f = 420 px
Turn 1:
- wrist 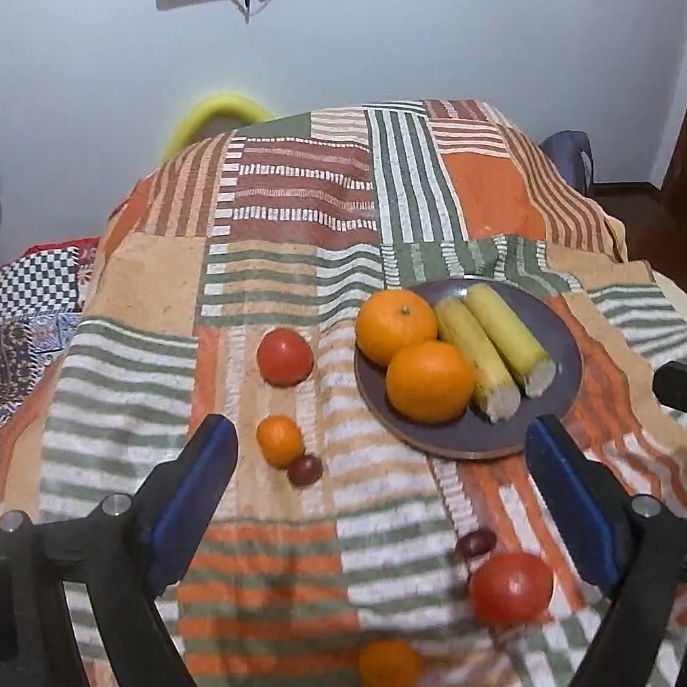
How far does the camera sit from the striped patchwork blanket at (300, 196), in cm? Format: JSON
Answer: {"result_cm": 46.8}
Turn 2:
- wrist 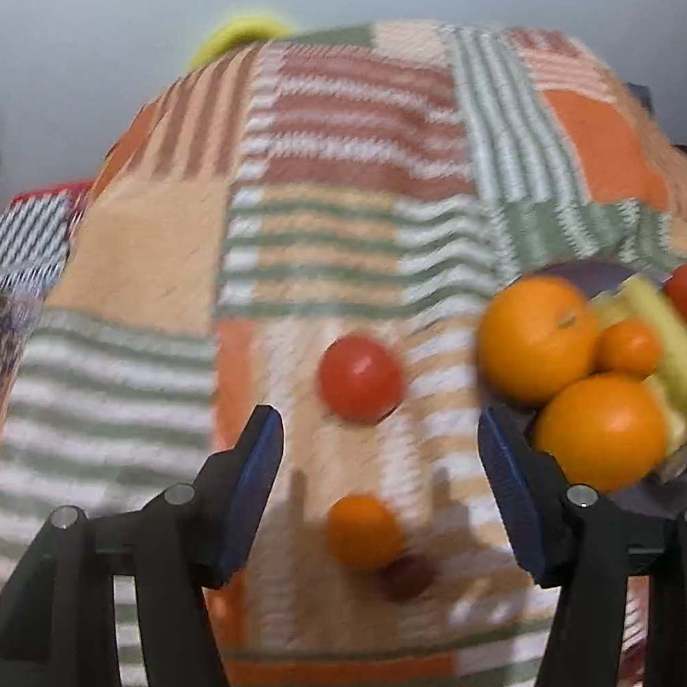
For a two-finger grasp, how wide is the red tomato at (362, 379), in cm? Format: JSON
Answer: {"result_cm": 4.7}
